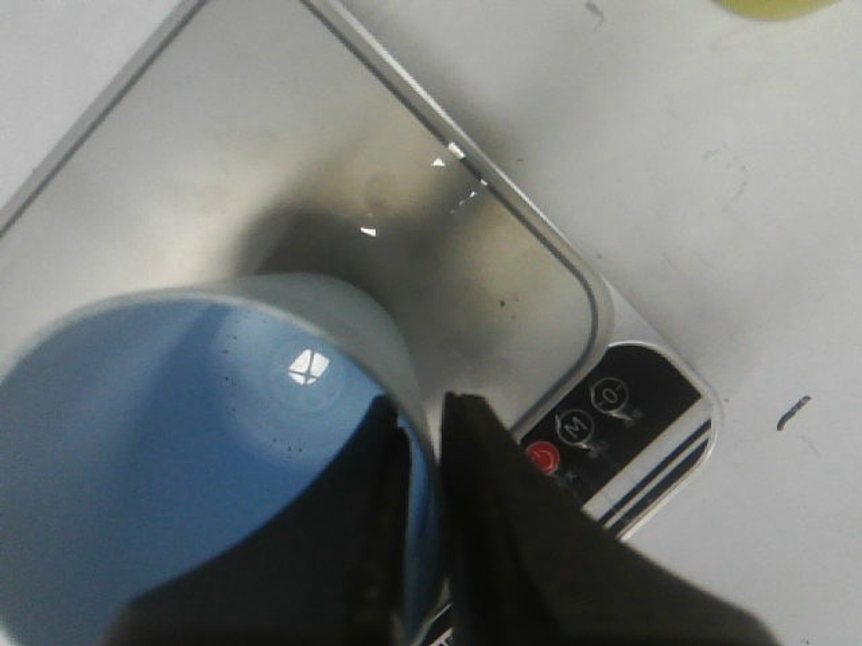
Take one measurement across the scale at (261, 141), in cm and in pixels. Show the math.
Actual size ≈ 16.7 cm
Opposite edges: (55, 149), (636, 314)
Size in pixels = √((636 − 55)² + (314 − 149)²) = 604 px
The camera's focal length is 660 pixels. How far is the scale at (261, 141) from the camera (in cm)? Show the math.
Distance from the camera = focal length × actual size ÷ size in pixels = 660 × 16.7 ÷ 604 = 18.2 cm
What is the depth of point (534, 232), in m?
0.178
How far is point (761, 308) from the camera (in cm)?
21.8
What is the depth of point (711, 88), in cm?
20.7
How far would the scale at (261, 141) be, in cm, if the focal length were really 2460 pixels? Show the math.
Distance from the camera = focal length × actual size ÷ size in pixels = 2460 × 16.7 ÷ 604 = 68.0 cm
